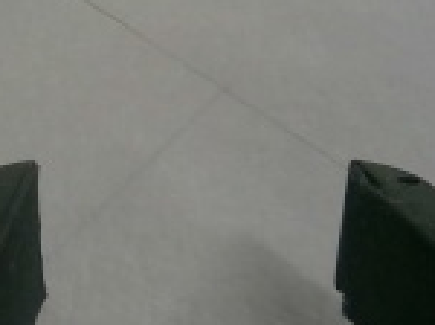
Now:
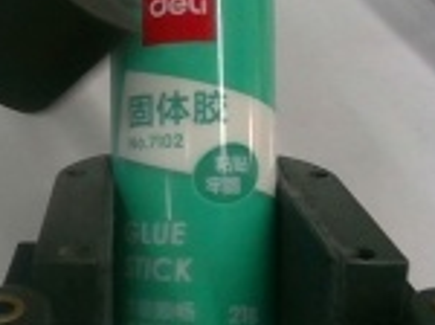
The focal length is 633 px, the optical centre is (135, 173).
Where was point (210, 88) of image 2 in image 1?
out of view
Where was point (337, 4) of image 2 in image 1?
out of view
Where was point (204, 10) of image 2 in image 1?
out of view
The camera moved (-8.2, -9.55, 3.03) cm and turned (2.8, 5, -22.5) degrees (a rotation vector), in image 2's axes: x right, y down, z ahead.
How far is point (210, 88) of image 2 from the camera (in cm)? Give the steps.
Match in image 1: out of view, so can't triangulate
Depth by eye ≈ 8.3 cm
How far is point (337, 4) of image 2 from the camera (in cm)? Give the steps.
Match in image 1: out of view, so can't triangulate
Depth by eye ≈ 22.9 cm
